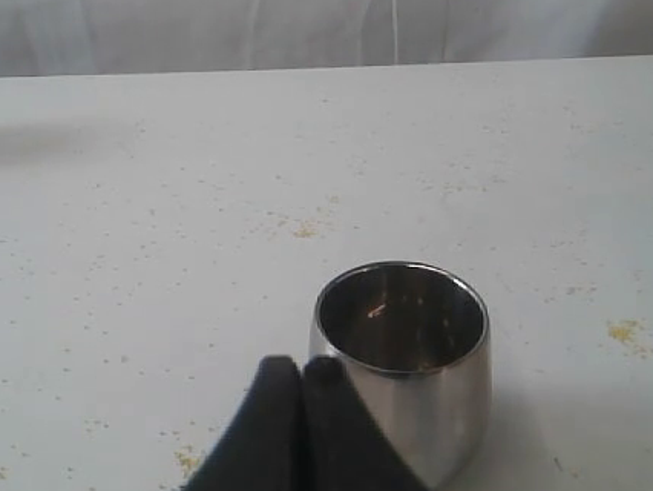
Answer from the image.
How far away does the point at (521, 72) sit from the point where this was shot? A rough figure will do.
Approx. 695 mm

Could you estimate how far the point at (497, 117) is from the camera? A rough figure will do.
Approx. 615 mm

I'd like to know the distance between the point at (223, 289) and the point at (267, 180). A rough figure will do.
Approx. 129 mm

What's the camera-distance offset of the point at (267, 180) beyond the point at (215, 404)? A rough figure will do.
Approx. 177 mm

does the point at (223, 289) exceed 300 mm in distance from the camera
Return a boolean.
True

